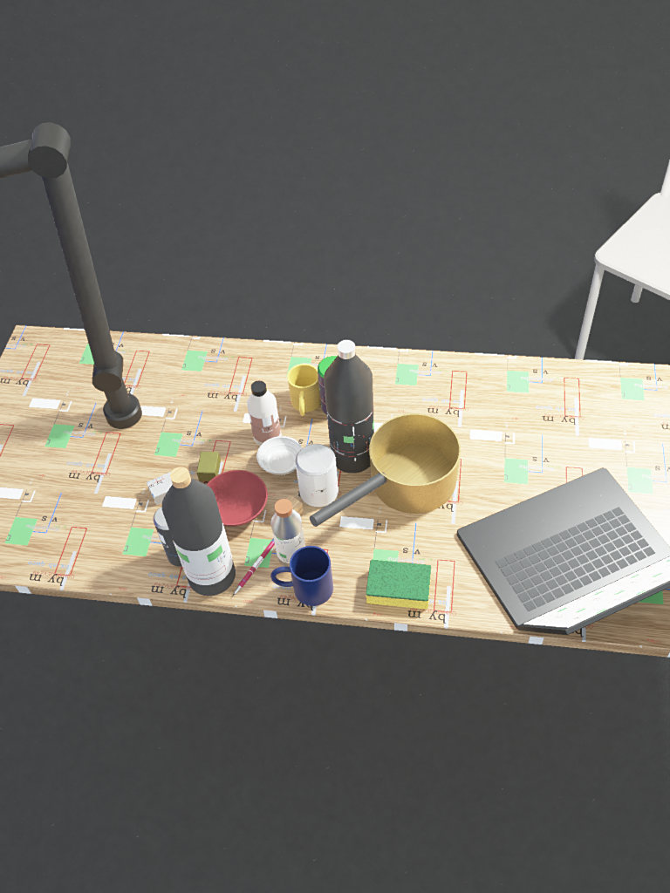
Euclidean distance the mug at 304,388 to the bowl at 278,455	0.14 m
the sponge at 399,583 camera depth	1.59 m
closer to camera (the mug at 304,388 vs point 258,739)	the mug at 304,388
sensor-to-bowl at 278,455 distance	1.81 m
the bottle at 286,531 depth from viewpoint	1.57 m
